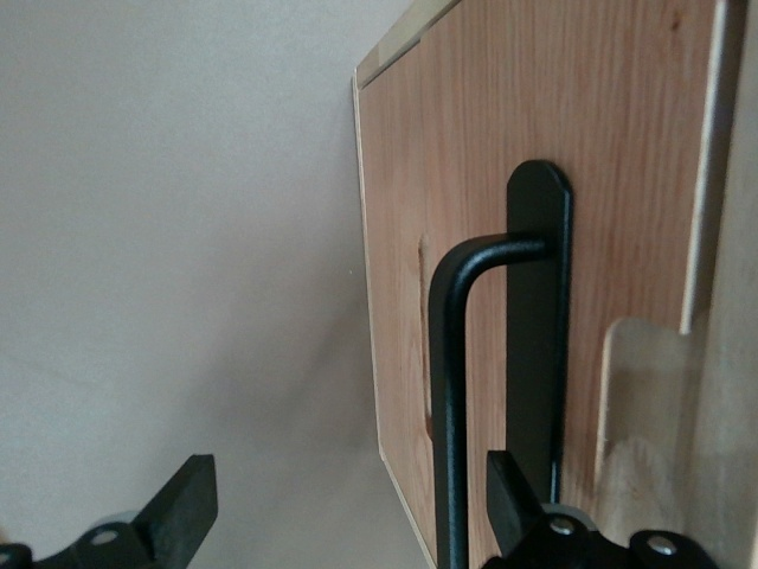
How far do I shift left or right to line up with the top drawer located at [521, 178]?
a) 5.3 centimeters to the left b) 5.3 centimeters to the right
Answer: b)
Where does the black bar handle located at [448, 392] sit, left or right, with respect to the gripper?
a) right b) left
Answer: a)
